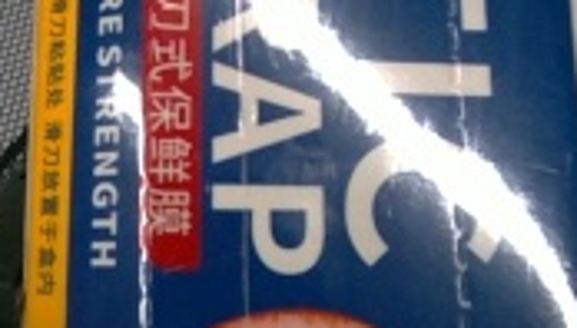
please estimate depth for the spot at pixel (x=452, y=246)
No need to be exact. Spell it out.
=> seven centimetres
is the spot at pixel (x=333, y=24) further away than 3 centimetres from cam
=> yes
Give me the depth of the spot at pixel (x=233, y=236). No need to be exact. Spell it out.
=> seven centimetres
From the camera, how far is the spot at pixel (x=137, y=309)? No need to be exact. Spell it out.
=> seven centimetres
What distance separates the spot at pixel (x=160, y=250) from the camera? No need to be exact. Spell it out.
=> seven centimetres
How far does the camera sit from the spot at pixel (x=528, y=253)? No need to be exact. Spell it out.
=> seven centimetres
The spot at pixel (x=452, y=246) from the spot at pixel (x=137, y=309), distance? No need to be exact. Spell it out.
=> three centimetres
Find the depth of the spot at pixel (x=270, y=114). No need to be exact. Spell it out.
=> seven centimetres
